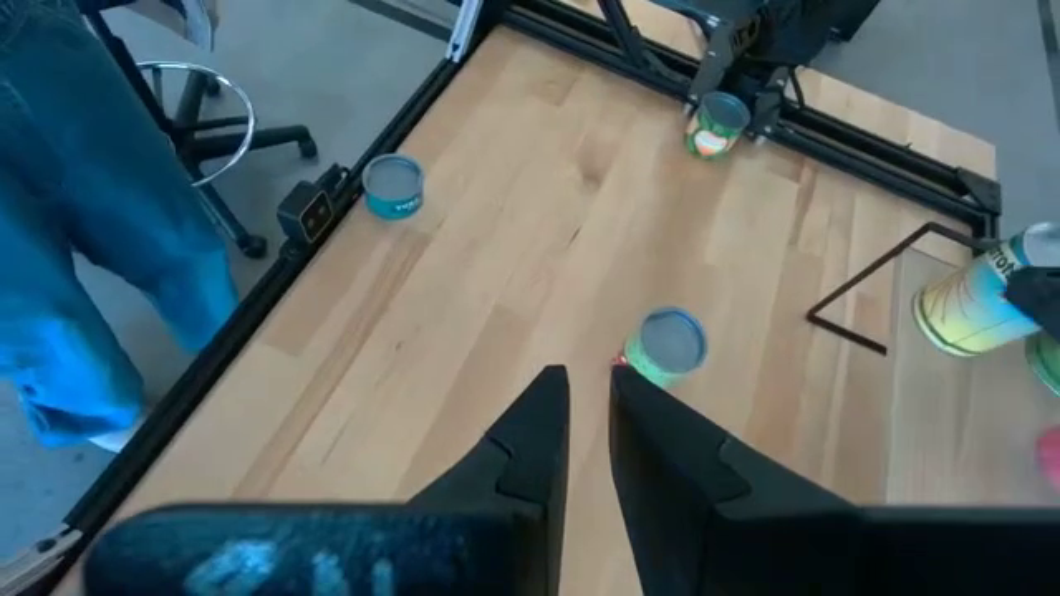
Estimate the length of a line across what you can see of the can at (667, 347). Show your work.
Actual size ≈ 6.1 cm
Edge pixels: (638, 330), (698, 365)
Size in the image = sqrt((698 - 638)^2 + (365 - 330)^2) = 69 px
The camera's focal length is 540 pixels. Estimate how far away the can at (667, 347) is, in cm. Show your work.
Distance from the camera = focal length * actual size / size in the image = 540 * 6.1 / 69 = 47.7 cm
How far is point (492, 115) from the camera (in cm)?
68.4
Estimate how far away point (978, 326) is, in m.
0.405
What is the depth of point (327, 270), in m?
0.547
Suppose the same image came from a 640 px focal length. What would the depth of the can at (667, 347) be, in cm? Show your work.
Distance from the camera = focal length * actual size / size in the image = 640 * 6.1 / 69 = 56.6 cm
